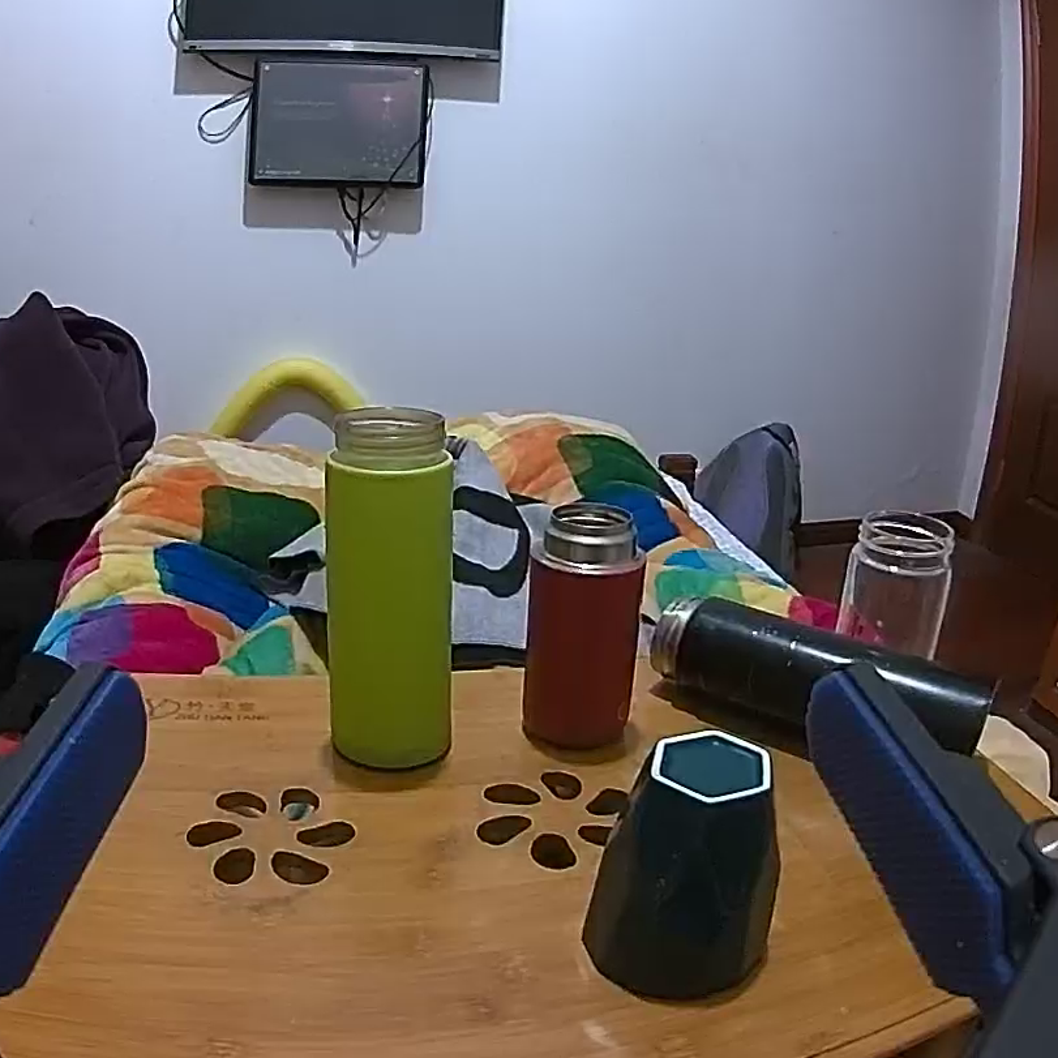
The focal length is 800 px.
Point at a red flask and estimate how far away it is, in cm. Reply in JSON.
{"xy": [585, 630], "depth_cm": 39.5}
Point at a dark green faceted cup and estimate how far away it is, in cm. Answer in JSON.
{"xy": [685, 868], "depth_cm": 23.4}
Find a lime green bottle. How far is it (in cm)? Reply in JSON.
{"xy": [389, 591], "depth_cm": 37.0}
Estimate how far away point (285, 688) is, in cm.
46.1
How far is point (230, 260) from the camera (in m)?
1.776
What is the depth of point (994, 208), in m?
2.165
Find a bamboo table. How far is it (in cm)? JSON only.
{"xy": [350, 1009], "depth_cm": 23.2}
